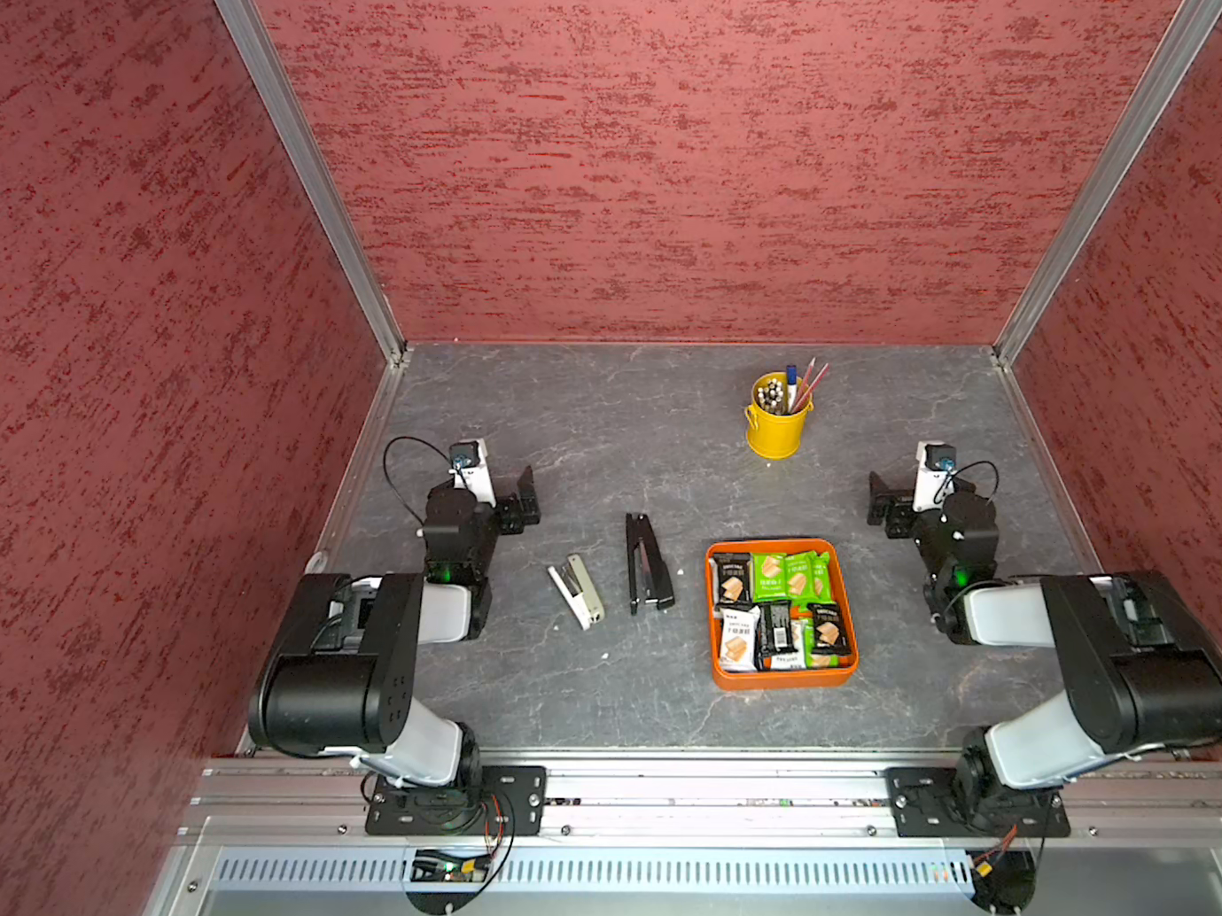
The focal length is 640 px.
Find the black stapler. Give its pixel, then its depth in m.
(650, 579), 0.911 m
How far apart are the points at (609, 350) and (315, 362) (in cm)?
50.0
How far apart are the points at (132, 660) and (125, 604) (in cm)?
6.1
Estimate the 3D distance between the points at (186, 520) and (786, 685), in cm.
75.4
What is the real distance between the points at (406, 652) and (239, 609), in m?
0.50
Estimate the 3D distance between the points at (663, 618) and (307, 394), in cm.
63.9
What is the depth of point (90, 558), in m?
0.62
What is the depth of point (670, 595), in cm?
89.9
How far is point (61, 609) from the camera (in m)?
0.59
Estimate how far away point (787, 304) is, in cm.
119.5
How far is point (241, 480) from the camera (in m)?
0.83
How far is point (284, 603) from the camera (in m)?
0.93
